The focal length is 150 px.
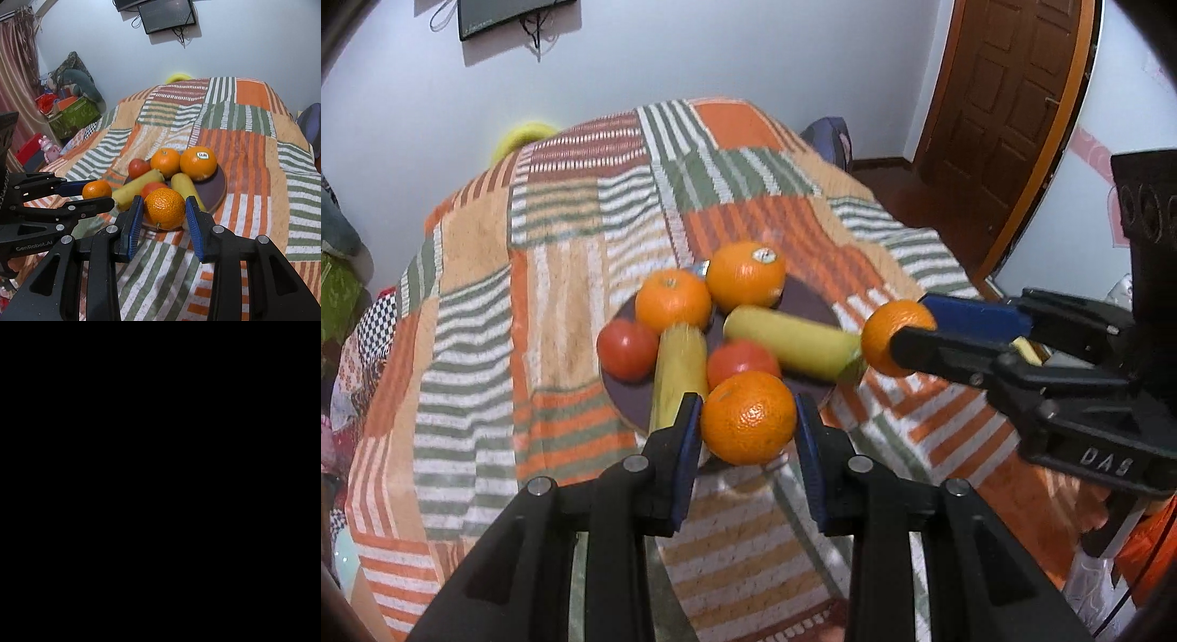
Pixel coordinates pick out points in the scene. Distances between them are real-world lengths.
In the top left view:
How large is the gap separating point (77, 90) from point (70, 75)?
7.91 inches

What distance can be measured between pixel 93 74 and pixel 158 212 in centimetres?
170.0

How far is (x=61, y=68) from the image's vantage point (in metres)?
1.153

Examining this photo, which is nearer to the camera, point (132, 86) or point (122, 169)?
point (122, 169)

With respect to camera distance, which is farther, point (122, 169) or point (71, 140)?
point (71, 140)

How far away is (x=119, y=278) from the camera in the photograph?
0.549 ft

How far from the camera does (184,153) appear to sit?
279mm

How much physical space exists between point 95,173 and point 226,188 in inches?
12.64

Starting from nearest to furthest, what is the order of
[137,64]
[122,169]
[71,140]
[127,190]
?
[127,190]
[122,169]
[71,140]
[137,64]

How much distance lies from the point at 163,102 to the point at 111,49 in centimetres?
112.5

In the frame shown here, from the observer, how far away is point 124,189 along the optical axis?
235mm

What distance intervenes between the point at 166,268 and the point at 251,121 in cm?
36.8

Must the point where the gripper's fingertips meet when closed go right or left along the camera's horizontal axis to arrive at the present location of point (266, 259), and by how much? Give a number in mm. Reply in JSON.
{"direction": "right", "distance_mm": 47}

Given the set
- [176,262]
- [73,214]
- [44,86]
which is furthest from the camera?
[44,86]

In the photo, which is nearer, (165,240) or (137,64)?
(165,240)

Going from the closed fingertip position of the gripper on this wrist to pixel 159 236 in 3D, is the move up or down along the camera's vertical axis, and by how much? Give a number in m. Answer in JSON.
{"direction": "down", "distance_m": 0.077}

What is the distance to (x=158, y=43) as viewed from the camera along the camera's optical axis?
3.179 feet

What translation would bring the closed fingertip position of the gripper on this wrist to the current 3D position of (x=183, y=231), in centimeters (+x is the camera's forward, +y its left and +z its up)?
(7.8, -2.9, -6.4)

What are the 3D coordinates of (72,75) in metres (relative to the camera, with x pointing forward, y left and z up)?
(1.203, 0.910, 0.884)

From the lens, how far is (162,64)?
1.103 metres

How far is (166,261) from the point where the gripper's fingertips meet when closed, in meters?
0.109

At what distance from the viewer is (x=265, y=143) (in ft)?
0.966

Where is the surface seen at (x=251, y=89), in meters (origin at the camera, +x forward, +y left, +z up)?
(0.427, -0.318, 0.255)

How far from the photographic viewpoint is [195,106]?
44.1cm

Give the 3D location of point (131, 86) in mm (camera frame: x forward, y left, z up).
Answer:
(1336, 282, 717)

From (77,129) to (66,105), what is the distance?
1.337 feet

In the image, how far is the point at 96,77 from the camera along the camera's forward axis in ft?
4.413
